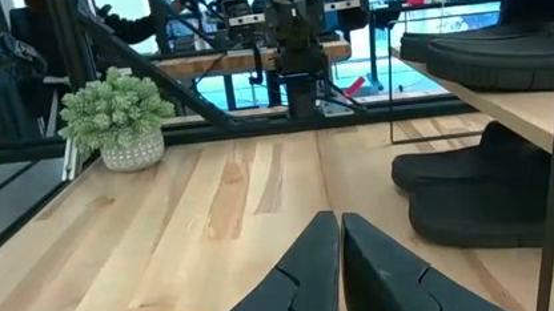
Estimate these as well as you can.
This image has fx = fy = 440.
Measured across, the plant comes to 13.8 cm.
